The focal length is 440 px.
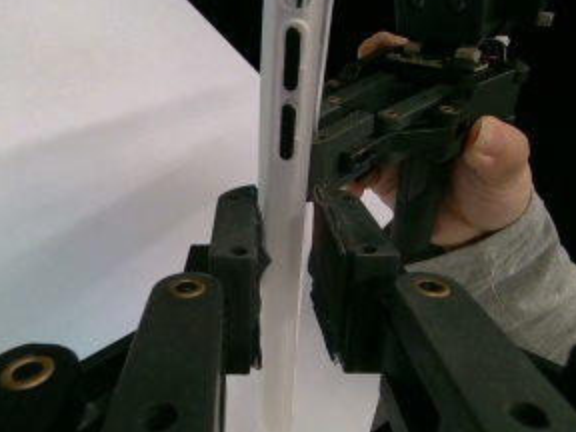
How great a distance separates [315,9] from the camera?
0.289 ft

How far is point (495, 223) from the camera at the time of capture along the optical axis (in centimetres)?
25.9

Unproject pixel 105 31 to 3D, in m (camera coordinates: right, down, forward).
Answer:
(-0.166, -0.168, 0.385)

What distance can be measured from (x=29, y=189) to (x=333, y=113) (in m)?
0.18

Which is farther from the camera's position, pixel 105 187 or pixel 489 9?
pixel 105 187

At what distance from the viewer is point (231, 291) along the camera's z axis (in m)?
0.08

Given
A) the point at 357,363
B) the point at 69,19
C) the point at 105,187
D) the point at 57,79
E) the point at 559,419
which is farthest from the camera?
the point at 69,19

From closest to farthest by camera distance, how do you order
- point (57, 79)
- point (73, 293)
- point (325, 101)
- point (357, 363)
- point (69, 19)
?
1. point (357, 363)
2. point (325, 101)
3. point (73, 293)
4. point (57, 79)
5. point (69, 19)

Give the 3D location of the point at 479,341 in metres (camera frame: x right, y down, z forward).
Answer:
(0.027, 0.018, 0.063)

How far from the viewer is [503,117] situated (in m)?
0.21

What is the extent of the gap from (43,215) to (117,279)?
0.06 m

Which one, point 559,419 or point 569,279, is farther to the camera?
point 569,279

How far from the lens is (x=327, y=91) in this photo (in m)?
0.20

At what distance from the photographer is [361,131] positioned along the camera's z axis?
0.534 ft

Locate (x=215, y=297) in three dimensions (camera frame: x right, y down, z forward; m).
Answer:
(-0.012, 0.013, 0.071)

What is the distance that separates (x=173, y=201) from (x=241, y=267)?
242 millimetres

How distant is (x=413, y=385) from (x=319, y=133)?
9.9 cm

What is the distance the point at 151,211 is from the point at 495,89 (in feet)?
0.70

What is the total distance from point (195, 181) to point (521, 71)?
22.9 centimetres

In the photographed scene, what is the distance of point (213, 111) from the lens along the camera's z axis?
0.42 meters

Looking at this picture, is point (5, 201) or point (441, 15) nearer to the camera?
point (441, 15)

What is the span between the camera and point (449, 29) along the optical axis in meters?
0.20

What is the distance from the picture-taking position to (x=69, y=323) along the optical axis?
20.9cm
